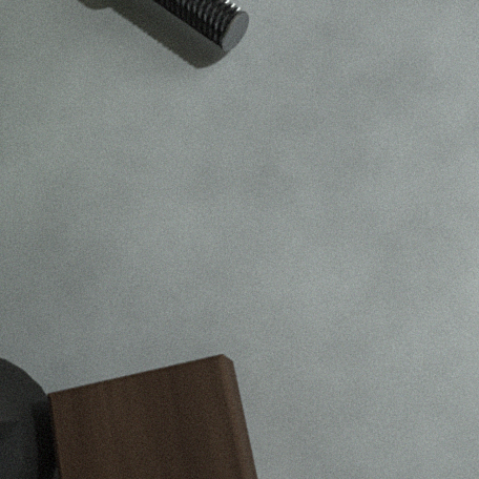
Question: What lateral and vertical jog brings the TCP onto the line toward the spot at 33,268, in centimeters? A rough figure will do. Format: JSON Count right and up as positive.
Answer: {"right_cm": -8, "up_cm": 0}

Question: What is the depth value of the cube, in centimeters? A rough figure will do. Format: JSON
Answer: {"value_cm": 15}

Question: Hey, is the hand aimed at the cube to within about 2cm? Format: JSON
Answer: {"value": false}

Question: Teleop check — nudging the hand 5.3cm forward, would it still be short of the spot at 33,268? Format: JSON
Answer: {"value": true}

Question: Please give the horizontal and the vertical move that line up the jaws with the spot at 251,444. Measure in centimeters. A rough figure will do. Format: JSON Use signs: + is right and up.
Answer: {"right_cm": 0, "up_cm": -5}

